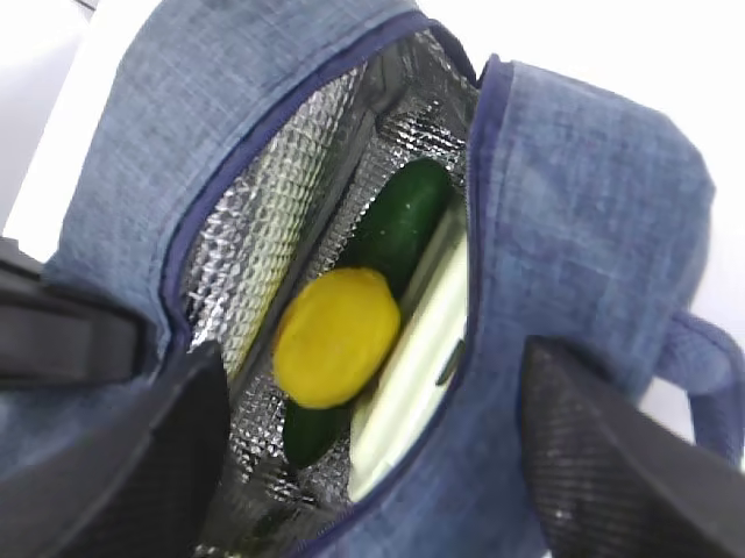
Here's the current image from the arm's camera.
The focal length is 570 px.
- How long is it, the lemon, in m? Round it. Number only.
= 0.06
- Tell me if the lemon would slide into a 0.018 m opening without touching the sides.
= No.
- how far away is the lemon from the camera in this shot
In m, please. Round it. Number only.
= 0.23
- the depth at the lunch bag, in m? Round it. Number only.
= 0.12
